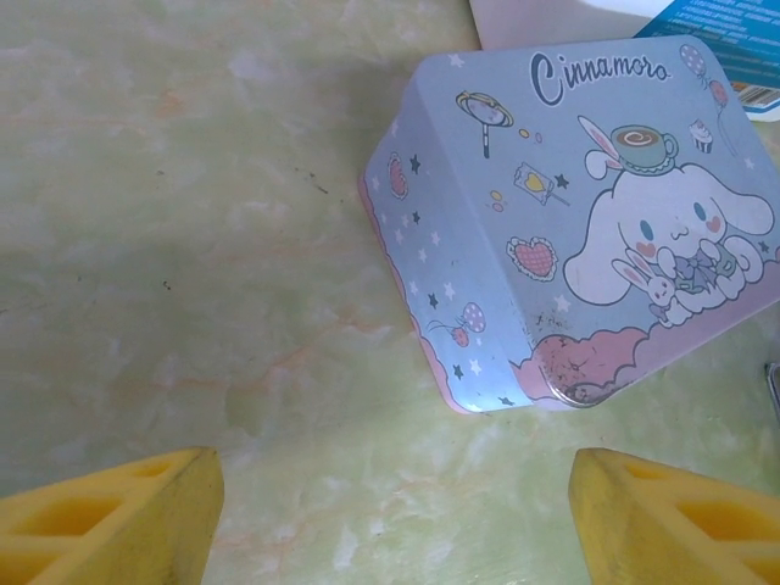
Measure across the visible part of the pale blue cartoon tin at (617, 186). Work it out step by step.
True size ≈ 18.3 cm
Edges: (396, 278), (753, 131)
Size in pixels = √((753 - 396)² + (278 - 131)²) = 386 px
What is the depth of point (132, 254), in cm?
18.3
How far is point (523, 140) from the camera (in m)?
0.169
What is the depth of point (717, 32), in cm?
24.5
